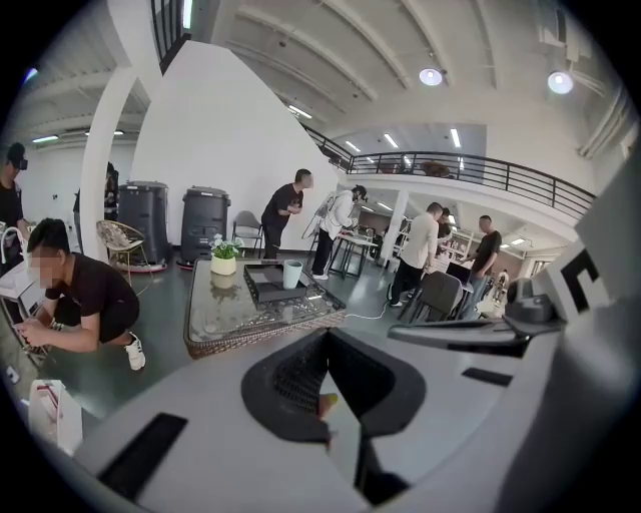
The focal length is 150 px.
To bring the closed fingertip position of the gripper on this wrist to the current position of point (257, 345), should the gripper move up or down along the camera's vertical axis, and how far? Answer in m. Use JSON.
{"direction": "down", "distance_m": 0.217}

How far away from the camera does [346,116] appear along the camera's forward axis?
4.995 m

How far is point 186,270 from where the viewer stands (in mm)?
1566

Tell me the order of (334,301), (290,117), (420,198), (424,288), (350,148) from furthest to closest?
(350,148), (420,198), (290,117), (424,288), (334,301)

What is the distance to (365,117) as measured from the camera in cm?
457.9

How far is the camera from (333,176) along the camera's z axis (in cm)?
344.8

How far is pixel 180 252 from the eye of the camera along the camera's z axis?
59.73 inches

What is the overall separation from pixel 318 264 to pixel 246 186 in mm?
1826

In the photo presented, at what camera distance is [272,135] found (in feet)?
7.385

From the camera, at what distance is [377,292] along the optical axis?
8.340ft

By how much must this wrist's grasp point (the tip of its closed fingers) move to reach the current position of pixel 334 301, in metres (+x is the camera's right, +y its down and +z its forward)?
(0.049, 0.159, 0.581)

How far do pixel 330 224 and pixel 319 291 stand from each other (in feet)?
5.072

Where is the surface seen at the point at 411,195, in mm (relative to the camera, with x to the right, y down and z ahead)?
(2717, -1836, 4041)

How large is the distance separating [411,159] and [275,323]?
230.90 inches

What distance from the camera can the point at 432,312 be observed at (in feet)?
6.219

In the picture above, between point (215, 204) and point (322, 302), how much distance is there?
1784mm

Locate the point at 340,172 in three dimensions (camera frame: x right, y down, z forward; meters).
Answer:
(0.673, -3.092, 5.173)

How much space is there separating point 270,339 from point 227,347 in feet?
0.431

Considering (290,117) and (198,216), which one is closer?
(198,216)

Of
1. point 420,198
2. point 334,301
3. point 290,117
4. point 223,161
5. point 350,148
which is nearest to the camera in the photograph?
point 334,301

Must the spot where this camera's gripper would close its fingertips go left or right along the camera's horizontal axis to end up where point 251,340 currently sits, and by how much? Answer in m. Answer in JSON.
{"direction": "left", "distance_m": 0.213}

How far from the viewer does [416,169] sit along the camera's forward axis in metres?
3.844

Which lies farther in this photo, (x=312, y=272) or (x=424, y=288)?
(x=312, y=272)

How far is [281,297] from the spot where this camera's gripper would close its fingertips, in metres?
0.529

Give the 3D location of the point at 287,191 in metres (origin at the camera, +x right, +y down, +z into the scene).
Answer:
(-0.419, -0.794, 1.761)

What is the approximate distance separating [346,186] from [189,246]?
5.329 metres

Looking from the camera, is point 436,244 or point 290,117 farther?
point 290,117
